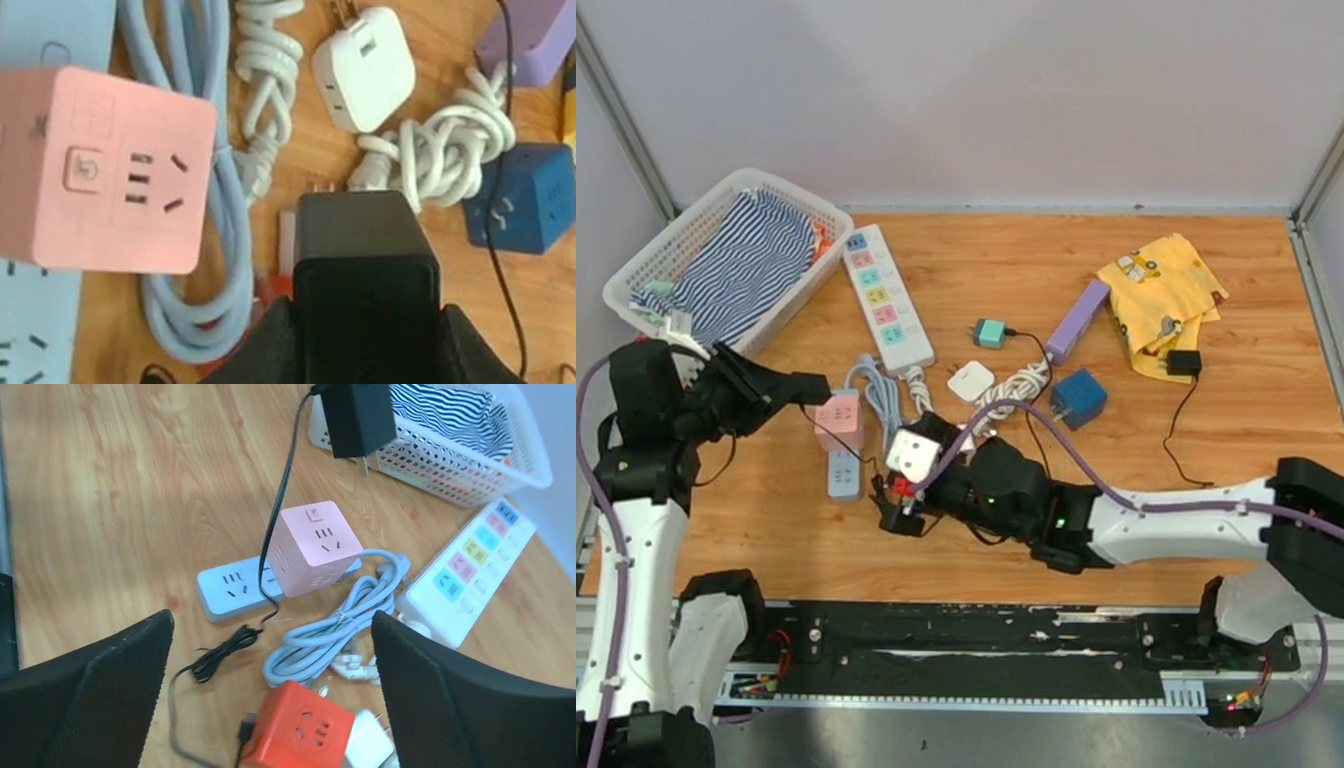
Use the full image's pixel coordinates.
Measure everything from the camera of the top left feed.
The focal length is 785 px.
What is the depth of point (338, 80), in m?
0.417
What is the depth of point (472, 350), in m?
0.117
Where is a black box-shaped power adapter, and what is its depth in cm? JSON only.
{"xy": [364, 310], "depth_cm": 13.1}
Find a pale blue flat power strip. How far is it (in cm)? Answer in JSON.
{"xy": [8, 346], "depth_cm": 27.5}
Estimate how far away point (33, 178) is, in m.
0.221
